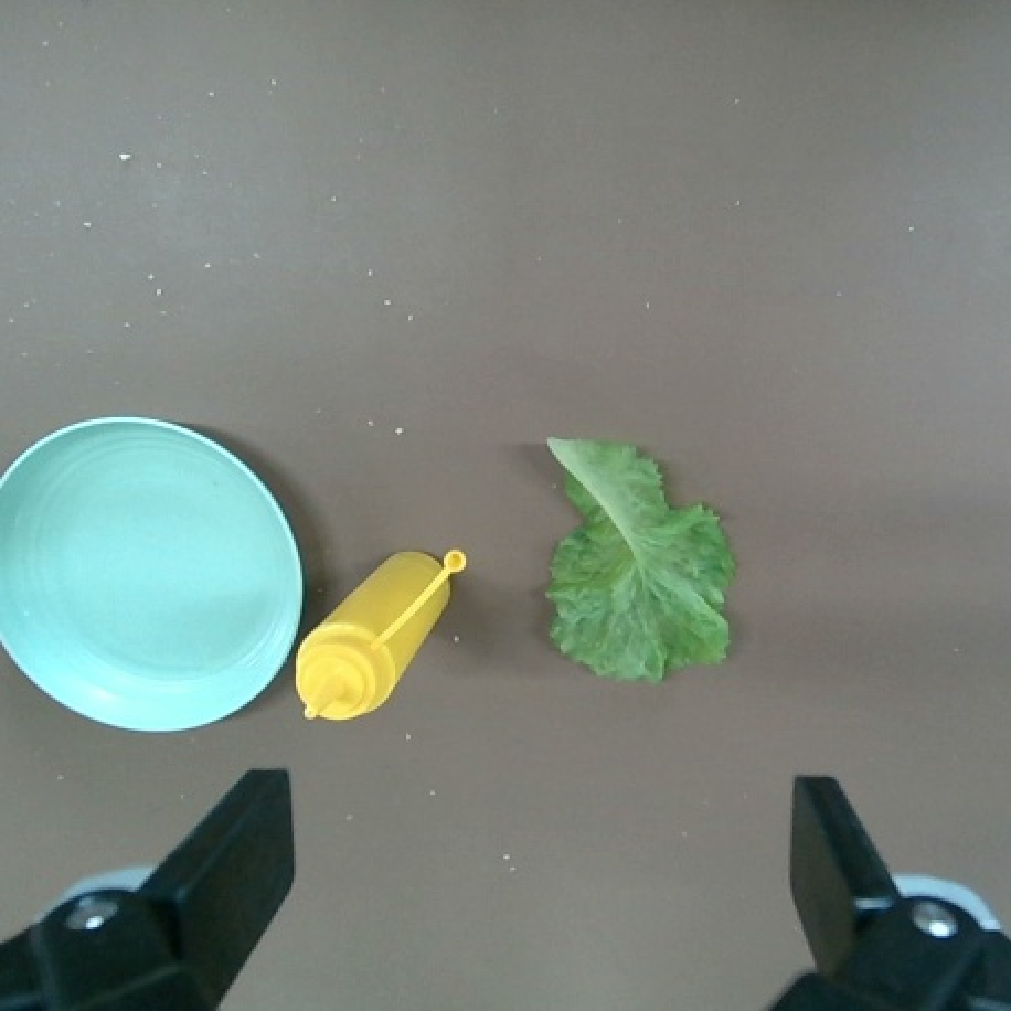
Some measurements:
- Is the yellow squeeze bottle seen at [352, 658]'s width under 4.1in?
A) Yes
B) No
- A)
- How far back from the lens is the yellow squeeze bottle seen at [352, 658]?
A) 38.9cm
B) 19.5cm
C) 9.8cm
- A)
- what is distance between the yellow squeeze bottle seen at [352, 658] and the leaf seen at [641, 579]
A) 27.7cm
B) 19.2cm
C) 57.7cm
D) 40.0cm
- B)
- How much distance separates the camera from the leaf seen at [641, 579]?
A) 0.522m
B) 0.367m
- A)
